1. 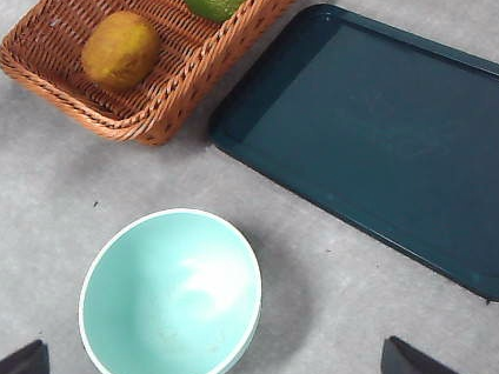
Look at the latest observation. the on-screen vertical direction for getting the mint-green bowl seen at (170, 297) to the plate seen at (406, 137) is up
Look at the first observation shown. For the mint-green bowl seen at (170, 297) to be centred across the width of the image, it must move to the right.
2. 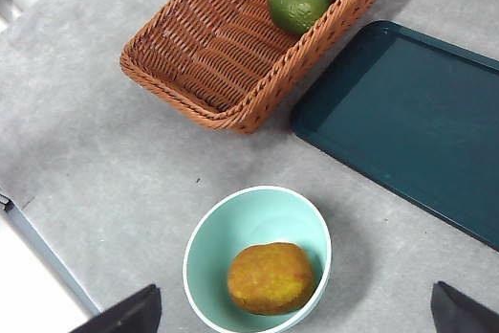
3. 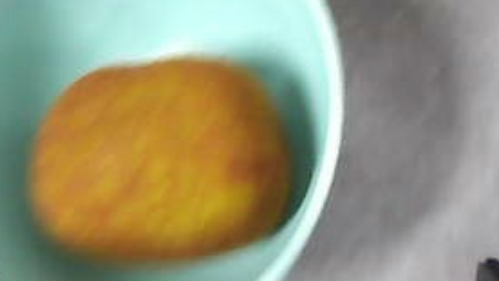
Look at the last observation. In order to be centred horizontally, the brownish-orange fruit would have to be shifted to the right.
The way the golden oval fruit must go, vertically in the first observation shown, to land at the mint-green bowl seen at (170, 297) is down.
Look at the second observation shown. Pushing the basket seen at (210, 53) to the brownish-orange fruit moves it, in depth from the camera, closer
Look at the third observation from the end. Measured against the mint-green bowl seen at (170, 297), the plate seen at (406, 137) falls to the right in the image.
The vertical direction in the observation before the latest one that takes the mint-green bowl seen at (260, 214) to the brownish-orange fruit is down.
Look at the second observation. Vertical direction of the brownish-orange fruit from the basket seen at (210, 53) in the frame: down
